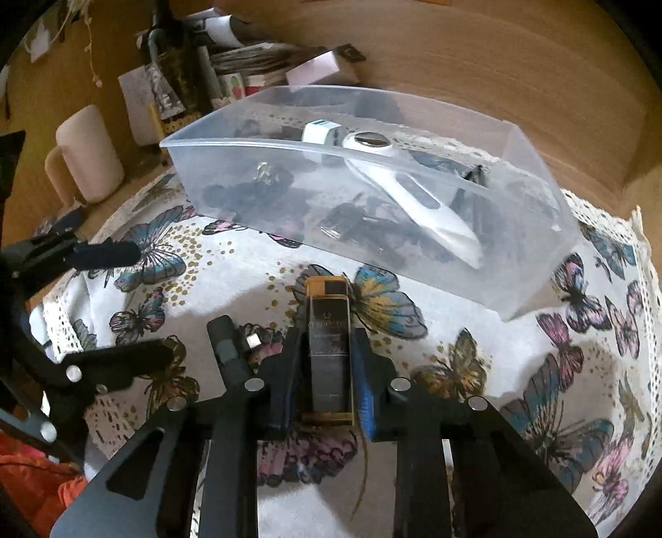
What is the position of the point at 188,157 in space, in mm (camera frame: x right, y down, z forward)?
(-93, -80, 143)

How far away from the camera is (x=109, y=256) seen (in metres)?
0.129

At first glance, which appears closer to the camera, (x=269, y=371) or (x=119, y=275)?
(x=269, y=371)

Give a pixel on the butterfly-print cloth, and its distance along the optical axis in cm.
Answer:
(476, 352), 11.6 cm

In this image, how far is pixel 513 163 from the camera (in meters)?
0.158

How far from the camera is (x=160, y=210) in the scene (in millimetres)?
208

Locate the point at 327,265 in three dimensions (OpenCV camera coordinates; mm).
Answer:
(2, -5, 156)

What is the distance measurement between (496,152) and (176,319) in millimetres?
322

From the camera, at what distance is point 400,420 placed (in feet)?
0.217

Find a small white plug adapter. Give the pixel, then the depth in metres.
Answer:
(321, 133), 0.206 metres

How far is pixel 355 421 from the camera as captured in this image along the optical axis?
101 mm

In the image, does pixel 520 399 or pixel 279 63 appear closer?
pixel 520 399

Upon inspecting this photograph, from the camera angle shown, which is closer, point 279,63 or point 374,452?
point 374,452

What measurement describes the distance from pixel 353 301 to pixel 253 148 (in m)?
0.099

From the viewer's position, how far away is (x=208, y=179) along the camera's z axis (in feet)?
0.510

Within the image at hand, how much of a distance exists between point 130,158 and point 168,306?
0.371m

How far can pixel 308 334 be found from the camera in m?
0.118

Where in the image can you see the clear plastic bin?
(534, 265)

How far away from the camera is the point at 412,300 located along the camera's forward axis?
13.7cm

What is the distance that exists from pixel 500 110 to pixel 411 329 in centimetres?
31.5
